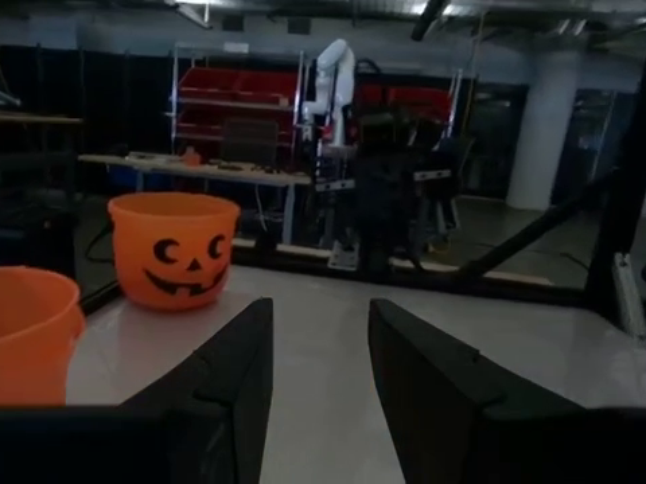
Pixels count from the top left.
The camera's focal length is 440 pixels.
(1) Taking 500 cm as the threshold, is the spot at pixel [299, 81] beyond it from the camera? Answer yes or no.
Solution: no
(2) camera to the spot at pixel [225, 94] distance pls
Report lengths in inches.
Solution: Roughly 145.0 in from the viewpoint.
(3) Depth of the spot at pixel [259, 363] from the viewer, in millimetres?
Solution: The camera is 78 mm from the spot at pixel [259, 363].
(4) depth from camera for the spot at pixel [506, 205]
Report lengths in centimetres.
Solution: Looks like 501.1 cm.
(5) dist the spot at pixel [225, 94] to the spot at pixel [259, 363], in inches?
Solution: Straight line: 154.2 in.
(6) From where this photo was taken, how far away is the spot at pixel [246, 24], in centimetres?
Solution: Estimated at 425.4 cm.
